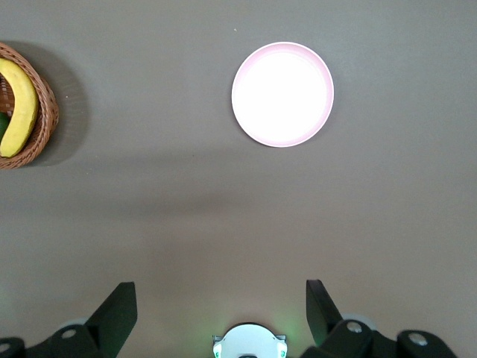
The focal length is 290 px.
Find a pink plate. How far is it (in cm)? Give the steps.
Position in the image: (282, 95)
Opposite edges: (282, 42), (282, 147)
Apparent size = 147 - 42 = 105 px
Real size ~ 19.8 cm
Distance = focal length * real size / apparent size = 290 * 19.8 / 105 = 54.7 cm
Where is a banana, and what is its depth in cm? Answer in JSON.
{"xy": [21, 104], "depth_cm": 54.2}
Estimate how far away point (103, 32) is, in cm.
56.5
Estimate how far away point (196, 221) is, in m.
0.654
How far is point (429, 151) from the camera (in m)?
0.590
